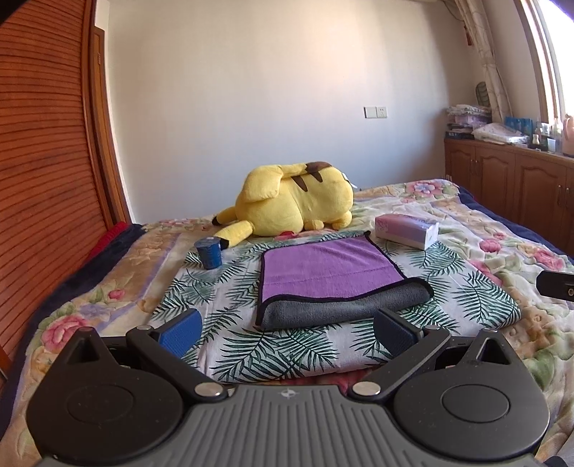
- To keep the tissue pack from colliding with the yellow plush toy, which sideways direction in the image should it not be moved, left or right?
- Left.
- Is it false that the yellow plush toy is smaller than the tissue pack in real life?
- Yes.
- In this frame rotated by 180 degrees, is the yellow plush toy to the left or right of the tissue pack?
- Right.
- In a smallest-to-largest lineup, would putting the yellow plush toy after the tissue pack be a mistake?
- No.
